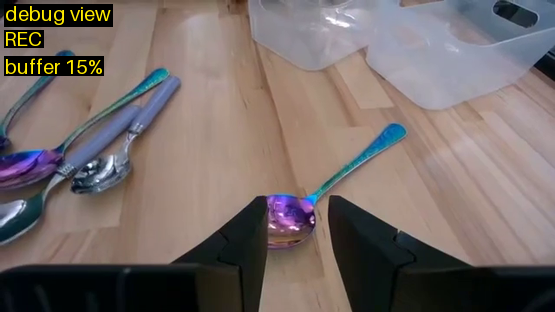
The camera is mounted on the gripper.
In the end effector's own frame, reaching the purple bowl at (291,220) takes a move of 0.0 cm left, 5.3 cm down and 7.1 cm forward.
